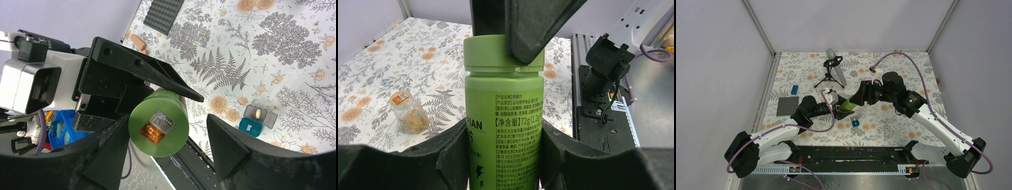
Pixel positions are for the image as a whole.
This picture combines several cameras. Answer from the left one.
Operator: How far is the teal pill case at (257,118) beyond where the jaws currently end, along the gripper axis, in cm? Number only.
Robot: 9.6
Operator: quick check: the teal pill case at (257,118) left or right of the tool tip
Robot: right
